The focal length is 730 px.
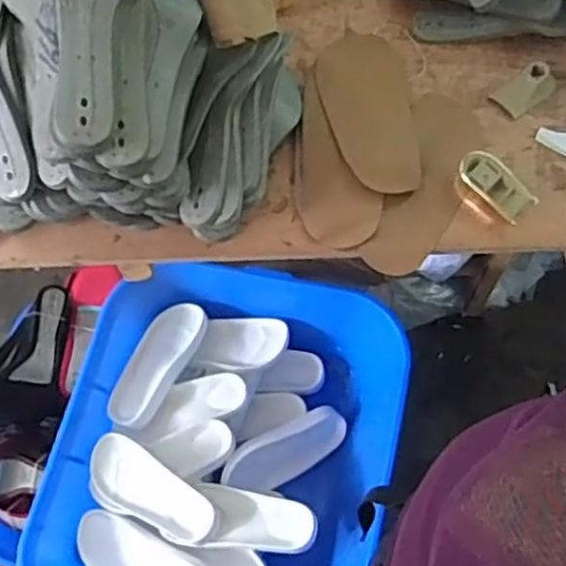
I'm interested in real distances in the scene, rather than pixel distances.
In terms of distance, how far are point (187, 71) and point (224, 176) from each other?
119 mm

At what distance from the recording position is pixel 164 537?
3.660ft

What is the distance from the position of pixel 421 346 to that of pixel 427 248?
28.96 inches

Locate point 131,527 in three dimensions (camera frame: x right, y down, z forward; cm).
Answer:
(-23.7, 38.3, 113.7)

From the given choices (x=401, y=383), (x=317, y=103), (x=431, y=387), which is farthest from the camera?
(x=431, y=387)

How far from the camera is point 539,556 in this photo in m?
0.248

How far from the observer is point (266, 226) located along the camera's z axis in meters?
0.850

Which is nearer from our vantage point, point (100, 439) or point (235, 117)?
point (235, 117)

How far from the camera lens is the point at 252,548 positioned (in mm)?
1087

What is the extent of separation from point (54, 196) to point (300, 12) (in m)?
0.425

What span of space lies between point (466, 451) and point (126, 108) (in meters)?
0.436

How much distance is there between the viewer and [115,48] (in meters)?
0.669

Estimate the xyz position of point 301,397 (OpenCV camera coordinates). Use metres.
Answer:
(0.032, 0.199, 1.267)

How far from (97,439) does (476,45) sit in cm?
82.9

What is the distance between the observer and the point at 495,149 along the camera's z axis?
895 mm

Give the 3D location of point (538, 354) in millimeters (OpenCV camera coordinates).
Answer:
(535, 149, 1512)

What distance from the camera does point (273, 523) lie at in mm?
1099

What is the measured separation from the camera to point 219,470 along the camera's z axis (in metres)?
1.176

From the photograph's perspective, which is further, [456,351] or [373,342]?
[456,351]

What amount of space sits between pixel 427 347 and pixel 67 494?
0.776 meters

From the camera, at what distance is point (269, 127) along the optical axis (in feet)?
2.770

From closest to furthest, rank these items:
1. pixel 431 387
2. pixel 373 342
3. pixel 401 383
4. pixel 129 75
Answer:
pixel 129 75 < pixel 401 383 < pixel 373 342 < pixel 431 387

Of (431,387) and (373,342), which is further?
(431,387)
